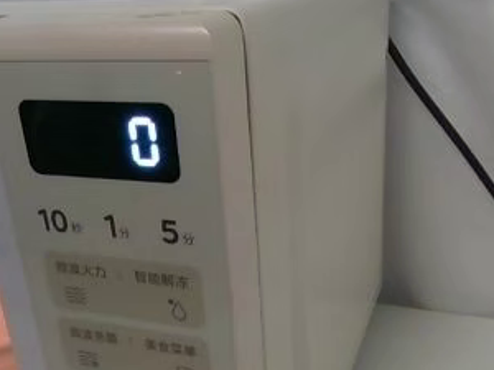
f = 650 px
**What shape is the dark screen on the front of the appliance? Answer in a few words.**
A rectangle with rounded corners

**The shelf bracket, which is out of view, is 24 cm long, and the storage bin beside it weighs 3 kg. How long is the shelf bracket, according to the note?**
24 cm

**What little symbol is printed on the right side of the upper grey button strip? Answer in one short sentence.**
It has a small outlined water drop symbol.

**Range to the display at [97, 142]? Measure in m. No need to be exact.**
0.19 metres

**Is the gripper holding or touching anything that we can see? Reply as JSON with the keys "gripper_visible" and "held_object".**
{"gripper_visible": false, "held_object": null}

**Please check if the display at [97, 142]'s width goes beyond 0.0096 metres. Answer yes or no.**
yes

